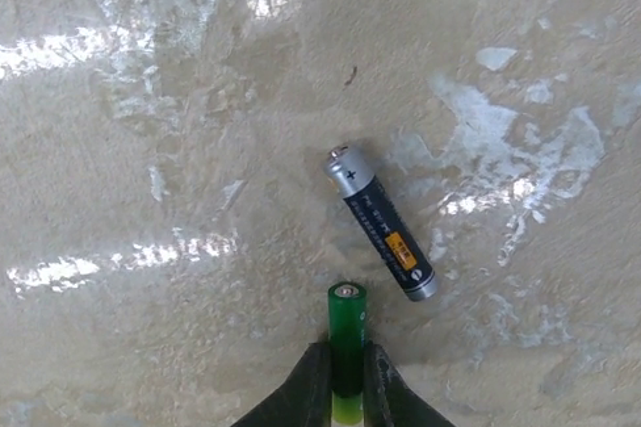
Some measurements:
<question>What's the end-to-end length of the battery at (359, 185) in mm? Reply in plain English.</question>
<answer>My estimate is 44 millimetres.</answer>
